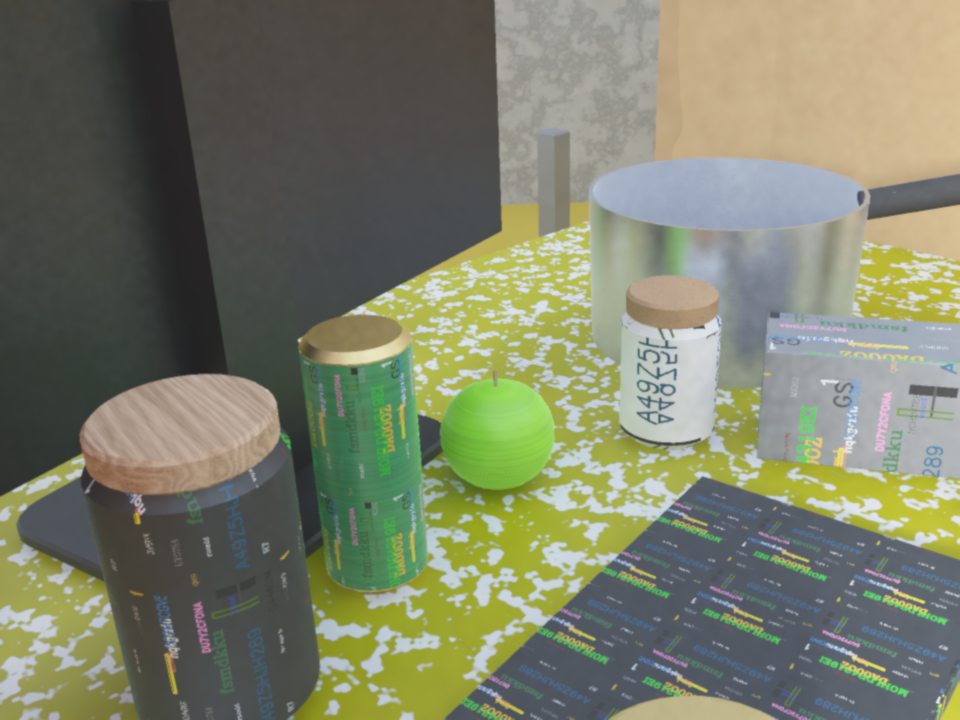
Tell me the distance from the camera to the jar near [669, 361].
Answer: 591 millimetres
From where this photo was taken, how far away is the surface at [555, 316]?
Answer: 827 millimetres
Is the surface at [509, 153] more remote from the camera than the surface at [922, 79]?
Answer: Yes
Determine the distance from the surface at [727, 85] to the pot near [739, 258].
Answer: 444 millimetres
I want to know how far the pot near [739, 258] is from the camera.
Answer: 653 millimetres
Which one is more in the foreground, the surface at [718, 148] or the can near [366, 450]?
Answer: The can near [366, 450]
Depth reading at the surface at [67, 513]?
Answer: 565 millimetres
